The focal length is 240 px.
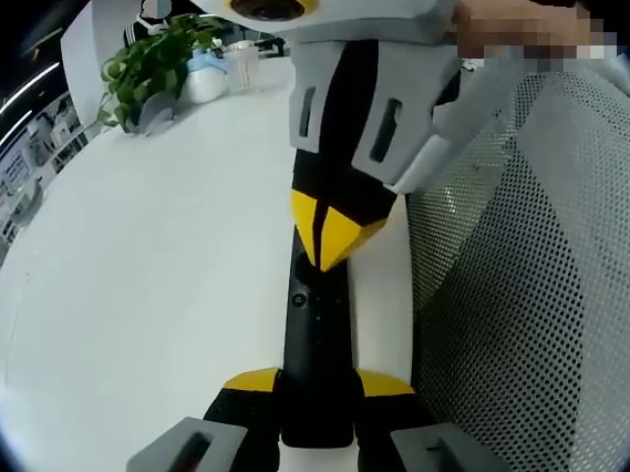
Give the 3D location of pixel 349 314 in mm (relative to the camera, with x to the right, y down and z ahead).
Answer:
(21, 48, 138)

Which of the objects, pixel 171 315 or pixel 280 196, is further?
pixel 280 196

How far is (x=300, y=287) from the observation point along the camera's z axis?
0.481 feet

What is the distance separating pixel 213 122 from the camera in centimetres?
36.9

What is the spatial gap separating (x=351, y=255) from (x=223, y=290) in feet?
0.319

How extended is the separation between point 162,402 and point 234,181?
0.712ft

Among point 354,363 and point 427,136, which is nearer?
point 427,136

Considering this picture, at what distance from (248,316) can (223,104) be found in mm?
493

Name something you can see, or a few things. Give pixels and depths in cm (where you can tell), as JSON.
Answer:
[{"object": "clear cup", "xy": [241, 67]}, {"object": "slim black remote", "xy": [316, 346], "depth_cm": 11.4}, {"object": "white table", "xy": [153, 257], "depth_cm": 17.6}, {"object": "potted plant", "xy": [147, 63]}]

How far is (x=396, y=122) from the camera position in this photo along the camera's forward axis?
0.072m

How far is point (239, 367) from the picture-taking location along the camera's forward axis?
12.1cm

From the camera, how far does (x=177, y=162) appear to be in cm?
28.3

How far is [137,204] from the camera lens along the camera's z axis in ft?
0.753

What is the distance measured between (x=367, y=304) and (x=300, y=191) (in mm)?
83

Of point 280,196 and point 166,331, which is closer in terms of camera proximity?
point 166,331

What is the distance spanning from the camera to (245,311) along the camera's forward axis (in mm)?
145

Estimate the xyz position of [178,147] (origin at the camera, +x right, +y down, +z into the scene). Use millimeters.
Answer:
(-221, -147, 316)

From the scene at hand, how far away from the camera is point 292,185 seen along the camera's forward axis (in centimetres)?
12.7
